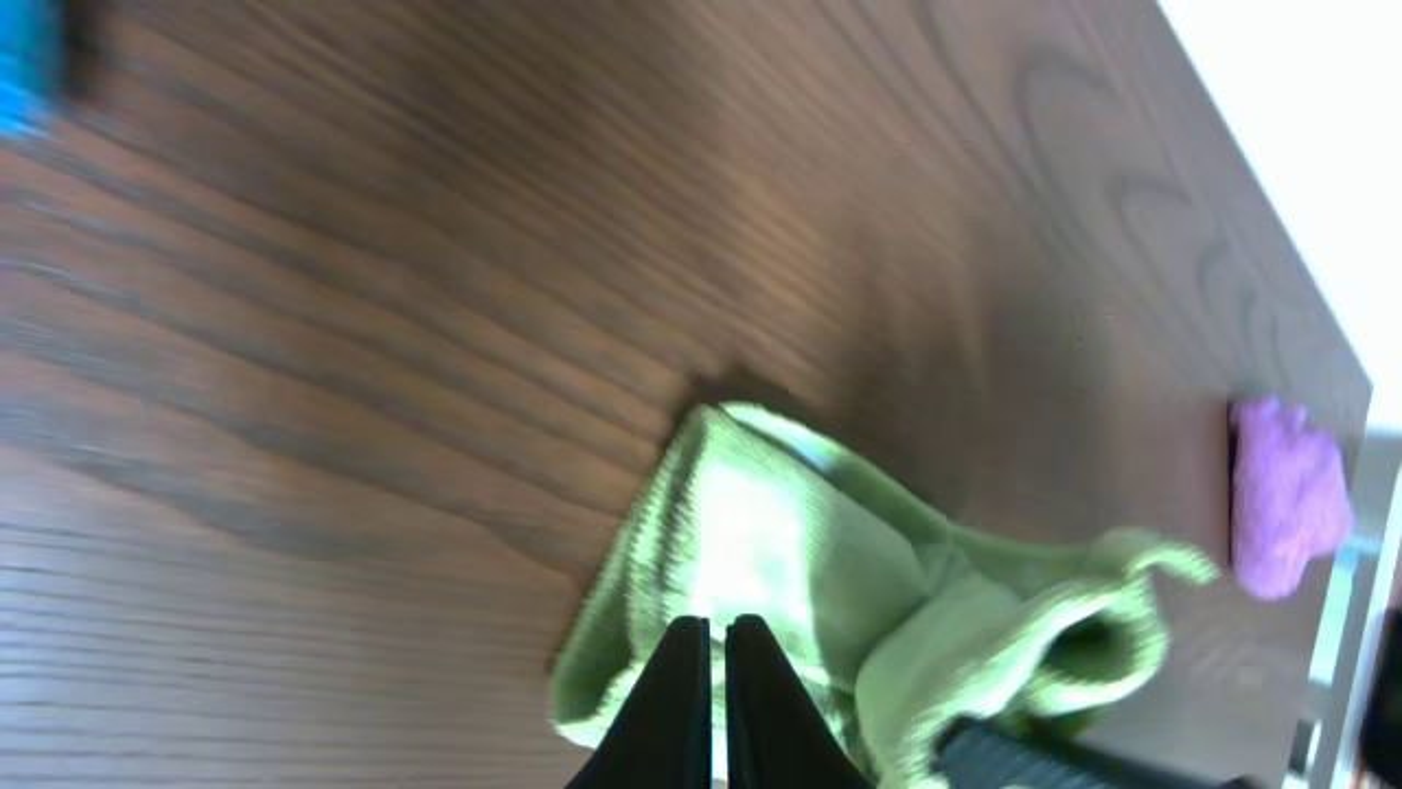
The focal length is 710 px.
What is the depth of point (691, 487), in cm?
20.7
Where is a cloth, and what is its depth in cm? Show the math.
Location: (1293, 511)
Endpoints: (1234, 499), (1348, 499)
Span in the image = 1348 − 1234 = 114 px
Real span ≈ 8.9 cm
Depth = focal length × real span ÷ span in the image = 710 × 8.9 ÷ 114 = 55.4 cm
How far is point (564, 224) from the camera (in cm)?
18.9
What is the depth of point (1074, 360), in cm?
36.6
